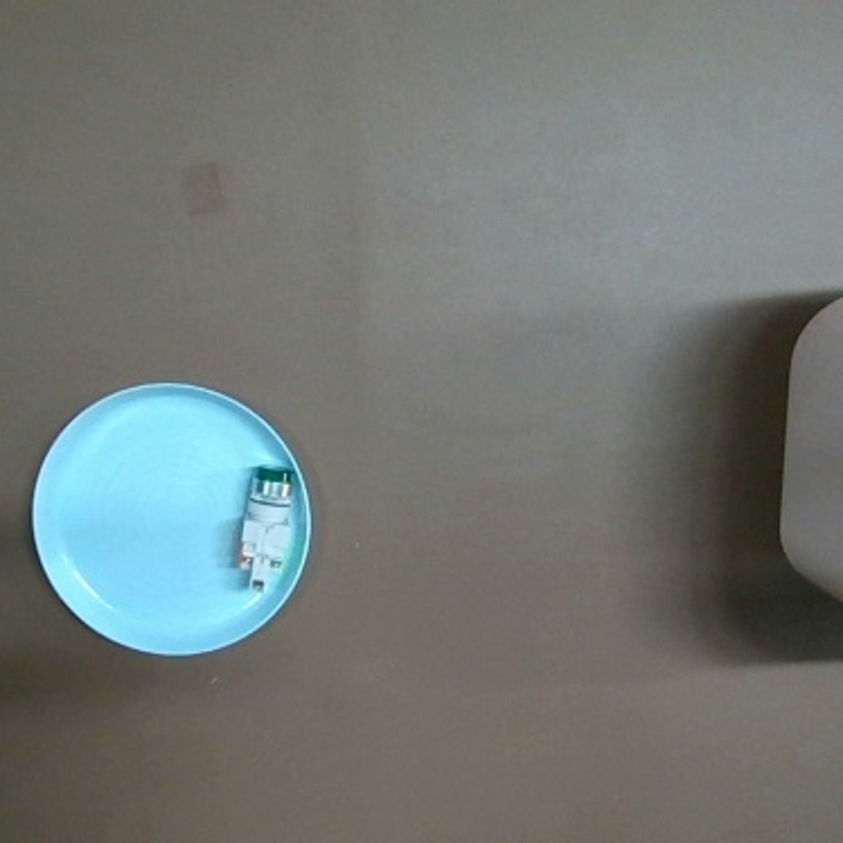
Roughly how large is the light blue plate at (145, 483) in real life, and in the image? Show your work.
Physical span ≈ 18.5 cm
Edge pixels: (34, 519), (309, 519)
Span in pixels = 309 - 34 = 275 px
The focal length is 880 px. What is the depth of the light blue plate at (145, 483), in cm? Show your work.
Depth = focal length × physical span / span in pixels = 880 × 18.5 / 275 = 59.2 cm
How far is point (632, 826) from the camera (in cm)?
65.7
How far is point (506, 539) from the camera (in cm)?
60.7
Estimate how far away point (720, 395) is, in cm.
58.7
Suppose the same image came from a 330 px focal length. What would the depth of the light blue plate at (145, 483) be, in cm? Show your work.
Depth = focal length × physical span / span in pixels = 330 × 18.5 / 275 = 22.2 cm
